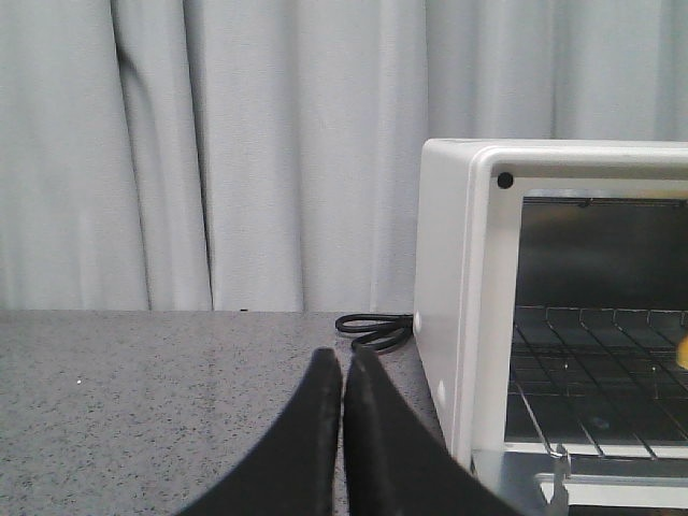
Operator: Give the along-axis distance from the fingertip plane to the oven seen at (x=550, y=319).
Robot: ~27.5 centimeters.
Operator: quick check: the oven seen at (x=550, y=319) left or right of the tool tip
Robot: Right.
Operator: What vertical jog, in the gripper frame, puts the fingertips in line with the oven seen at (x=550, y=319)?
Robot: Down: 13.9 centimeters.
